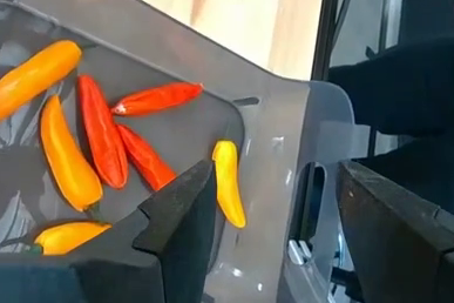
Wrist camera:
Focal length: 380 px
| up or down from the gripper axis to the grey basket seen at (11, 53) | up |
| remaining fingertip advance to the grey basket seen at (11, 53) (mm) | 78 |
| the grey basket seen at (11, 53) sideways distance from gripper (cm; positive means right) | -12.0 |
